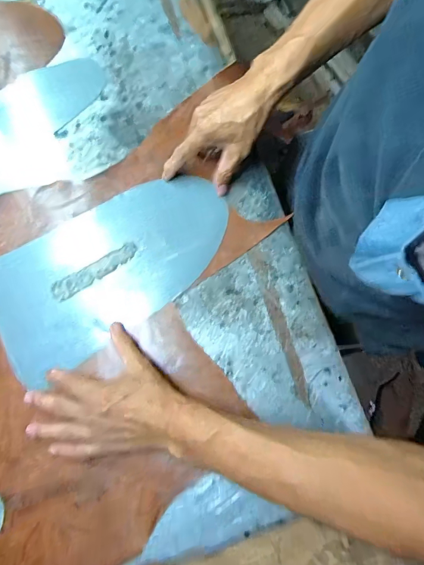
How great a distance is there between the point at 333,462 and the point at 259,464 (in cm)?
5.9

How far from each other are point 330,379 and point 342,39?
0.361 m

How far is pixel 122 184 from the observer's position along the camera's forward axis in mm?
454

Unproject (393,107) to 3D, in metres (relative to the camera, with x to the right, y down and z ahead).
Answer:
(0.124, -0.119, 0.226)

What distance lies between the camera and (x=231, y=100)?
1.214 feet

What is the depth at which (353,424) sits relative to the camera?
39.0cm

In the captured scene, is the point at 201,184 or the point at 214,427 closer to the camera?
the point at 214,427

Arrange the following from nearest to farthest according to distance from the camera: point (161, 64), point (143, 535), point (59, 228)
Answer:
1. point (143, 535)
2. point (59, 228)
3. point (161, 64)

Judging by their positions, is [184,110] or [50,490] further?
[184,110]

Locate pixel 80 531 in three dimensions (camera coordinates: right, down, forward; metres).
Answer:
(-0.130, 0.245, 0.370)

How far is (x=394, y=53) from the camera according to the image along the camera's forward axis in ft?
0.717

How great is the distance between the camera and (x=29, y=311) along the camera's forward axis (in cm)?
41.5

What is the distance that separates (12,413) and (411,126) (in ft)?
1.511

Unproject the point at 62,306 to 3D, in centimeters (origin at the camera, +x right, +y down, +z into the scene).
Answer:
(-17.6, 2.7, 41.8)

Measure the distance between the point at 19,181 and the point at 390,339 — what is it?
1.877ft

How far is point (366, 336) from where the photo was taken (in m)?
0.553

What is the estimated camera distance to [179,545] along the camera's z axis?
36.7 centimetres

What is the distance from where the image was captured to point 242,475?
11.84 inches

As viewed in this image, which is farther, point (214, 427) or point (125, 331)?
point (125, 331)

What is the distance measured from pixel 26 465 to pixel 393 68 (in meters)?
0.482

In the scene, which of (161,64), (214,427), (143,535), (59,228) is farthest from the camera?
(161,64)

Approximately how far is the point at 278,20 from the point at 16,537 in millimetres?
1955

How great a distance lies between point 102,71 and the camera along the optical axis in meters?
0.480
